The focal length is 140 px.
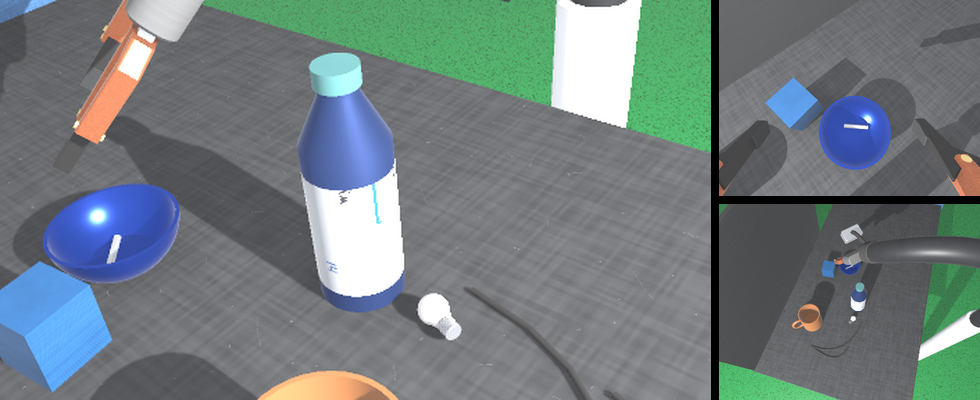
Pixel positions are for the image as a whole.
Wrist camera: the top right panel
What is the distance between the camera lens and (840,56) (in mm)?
275

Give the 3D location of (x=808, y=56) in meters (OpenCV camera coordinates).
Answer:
(-0.079, -0.080, 0.274)

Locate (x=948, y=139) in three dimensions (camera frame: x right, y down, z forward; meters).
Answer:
(0.161, 0.068, 0.227)

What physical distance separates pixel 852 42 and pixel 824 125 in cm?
17.8

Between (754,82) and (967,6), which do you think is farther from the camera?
(967,6)

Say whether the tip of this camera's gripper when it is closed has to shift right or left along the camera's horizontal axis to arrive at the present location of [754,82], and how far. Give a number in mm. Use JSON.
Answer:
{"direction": "left", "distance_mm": 170}

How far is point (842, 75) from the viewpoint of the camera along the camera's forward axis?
262mm

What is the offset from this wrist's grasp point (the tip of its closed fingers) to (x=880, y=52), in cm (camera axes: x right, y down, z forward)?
(6.6, -11.0, 17.1)

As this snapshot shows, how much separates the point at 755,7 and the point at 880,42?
0.357 metres

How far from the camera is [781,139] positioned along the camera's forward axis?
0.748 ft

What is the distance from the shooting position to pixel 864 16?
0.999 feet

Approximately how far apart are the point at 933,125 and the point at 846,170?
161 mm

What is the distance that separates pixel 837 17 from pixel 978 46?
0.960ft

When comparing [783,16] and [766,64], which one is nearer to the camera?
[766,64]

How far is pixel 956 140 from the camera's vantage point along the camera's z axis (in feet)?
0.745

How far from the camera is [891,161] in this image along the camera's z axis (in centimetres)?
21.8

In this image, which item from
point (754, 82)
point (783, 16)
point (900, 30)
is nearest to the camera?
point (754, 82)

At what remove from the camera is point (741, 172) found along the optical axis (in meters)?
0.214

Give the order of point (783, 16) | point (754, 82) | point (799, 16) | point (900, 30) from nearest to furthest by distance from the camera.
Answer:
point (754, 82)
point (900, 30)
point (783, 16)
point (799, 16)

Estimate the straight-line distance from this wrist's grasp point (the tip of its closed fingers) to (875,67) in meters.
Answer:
0.187

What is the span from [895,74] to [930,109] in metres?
0.087

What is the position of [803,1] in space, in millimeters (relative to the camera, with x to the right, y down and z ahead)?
(-150, -316, 456)

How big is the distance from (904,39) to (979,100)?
0.572ft

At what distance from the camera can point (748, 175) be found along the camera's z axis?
21.3 cm

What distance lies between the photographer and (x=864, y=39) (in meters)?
0.286

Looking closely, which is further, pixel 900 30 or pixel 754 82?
pixel 900 30
